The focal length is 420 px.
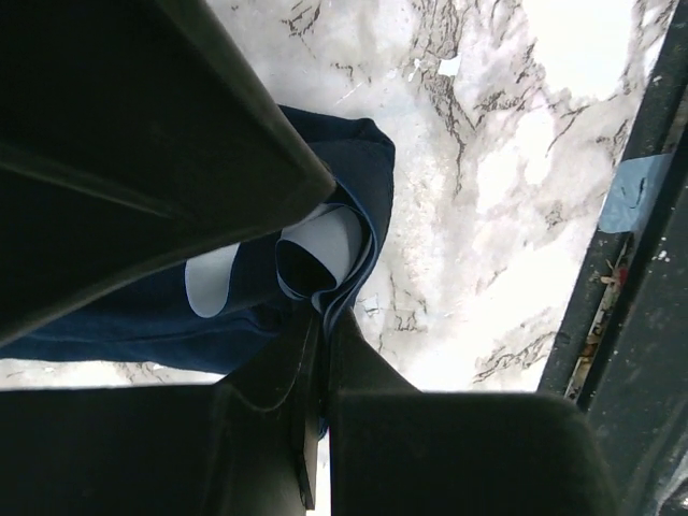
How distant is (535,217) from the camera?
16.6cm

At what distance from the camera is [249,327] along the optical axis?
167 mm

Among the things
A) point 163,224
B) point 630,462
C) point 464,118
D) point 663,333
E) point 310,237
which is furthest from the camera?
point 630,462

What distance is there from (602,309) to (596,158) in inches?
3.22

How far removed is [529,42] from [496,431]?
0.15m

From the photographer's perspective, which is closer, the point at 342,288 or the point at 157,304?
the point at 342,288

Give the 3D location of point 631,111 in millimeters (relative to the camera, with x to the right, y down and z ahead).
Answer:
(104, -55, 152)

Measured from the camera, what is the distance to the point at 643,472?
226mm

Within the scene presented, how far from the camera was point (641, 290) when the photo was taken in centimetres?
18.4

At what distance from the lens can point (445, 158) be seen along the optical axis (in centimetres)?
15.4

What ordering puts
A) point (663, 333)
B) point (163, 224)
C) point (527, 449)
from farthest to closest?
point (663, 333) > point (163, 224) > point (527, 449)

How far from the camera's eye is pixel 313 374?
0.271 ft

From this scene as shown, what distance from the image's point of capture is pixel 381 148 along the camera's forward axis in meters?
0.14

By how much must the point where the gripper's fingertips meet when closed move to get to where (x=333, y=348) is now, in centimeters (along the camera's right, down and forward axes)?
(0.3, 0.1, -5.2)

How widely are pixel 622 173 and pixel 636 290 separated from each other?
5.2 centimetres

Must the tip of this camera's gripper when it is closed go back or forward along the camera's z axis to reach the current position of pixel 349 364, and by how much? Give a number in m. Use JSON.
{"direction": "back", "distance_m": 0.063}

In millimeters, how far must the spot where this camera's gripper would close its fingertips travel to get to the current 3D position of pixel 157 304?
70

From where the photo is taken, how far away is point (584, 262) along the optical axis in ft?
0.64

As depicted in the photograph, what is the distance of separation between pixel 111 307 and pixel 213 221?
0.11 m

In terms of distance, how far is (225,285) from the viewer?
0.15m

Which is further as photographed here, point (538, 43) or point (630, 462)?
point (630, 462)

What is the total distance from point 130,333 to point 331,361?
4.51 inches

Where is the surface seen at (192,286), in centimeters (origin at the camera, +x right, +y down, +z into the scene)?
(-5.5, 0.8, 15.1)

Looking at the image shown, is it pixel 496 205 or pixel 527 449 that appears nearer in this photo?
pixel 527 449

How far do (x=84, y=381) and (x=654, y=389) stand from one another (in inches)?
10.53

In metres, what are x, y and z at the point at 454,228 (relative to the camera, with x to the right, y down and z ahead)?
(0.042, -0.014, 0.165)

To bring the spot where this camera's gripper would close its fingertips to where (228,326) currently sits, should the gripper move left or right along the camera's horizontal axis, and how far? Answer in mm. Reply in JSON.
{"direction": "left", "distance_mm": 41}
